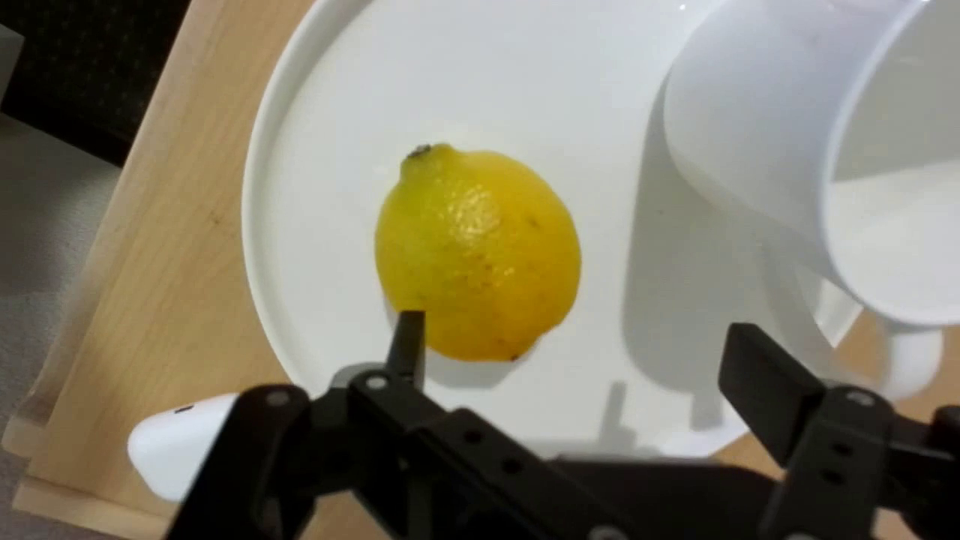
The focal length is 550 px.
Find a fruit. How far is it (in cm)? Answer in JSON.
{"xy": [478, 254], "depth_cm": 16.9}
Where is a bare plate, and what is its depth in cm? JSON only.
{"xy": [316, 149], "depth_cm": 21.7}
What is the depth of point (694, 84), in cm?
19.8
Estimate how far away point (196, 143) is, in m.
0.215
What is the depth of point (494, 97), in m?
0.219
